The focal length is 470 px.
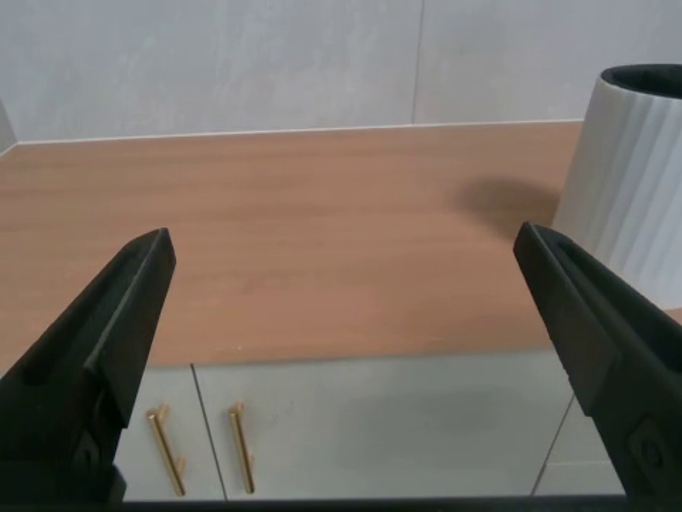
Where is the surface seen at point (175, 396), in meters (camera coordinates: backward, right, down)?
(-0.411, -0.154, 0.129)

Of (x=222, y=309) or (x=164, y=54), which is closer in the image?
(x=222, y=309)

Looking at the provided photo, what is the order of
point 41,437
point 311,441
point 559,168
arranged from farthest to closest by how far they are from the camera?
1. point 559,168
2. point 311,441
3. point 41,437

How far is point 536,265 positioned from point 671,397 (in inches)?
2.01

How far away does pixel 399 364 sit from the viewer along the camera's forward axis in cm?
41.1

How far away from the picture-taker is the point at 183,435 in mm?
449

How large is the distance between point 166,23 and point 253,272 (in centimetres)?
52.1

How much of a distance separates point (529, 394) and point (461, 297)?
0.401ft

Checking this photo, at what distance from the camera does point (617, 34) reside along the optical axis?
0.840 metres

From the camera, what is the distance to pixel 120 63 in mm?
760

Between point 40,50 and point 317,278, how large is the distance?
26.08 inches

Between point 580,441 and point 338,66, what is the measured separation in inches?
26.42

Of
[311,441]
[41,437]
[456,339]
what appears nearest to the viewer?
[41,437]

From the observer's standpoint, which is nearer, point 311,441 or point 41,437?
point 41,437

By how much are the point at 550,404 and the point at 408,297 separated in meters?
0.188

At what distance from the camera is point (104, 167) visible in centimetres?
71.4

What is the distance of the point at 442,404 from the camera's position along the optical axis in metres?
0.452

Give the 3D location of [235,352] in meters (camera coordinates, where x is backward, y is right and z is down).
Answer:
(-0.375, -0.089, 0.080)

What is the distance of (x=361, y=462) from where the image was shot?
50.5cm

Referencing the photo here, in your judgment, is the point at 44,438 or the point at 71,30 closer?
the point at 44,438

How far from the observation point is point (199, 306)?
1.378 feet

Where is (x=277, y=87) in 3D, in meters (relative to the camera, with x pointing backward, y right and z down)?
(-0.817, -0.116, -0.301)

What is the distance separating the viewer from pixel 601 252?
1.385ft
